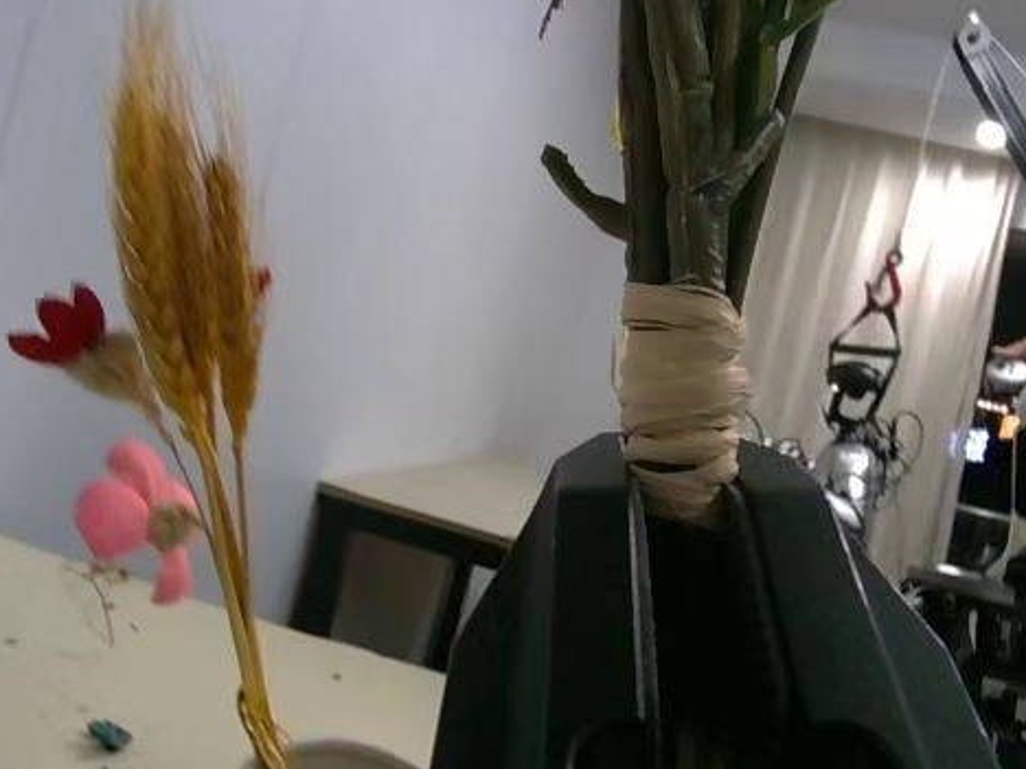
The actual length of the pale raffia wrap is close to 2.1 cm.
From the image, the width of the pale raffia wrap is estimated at 1.1 cm.
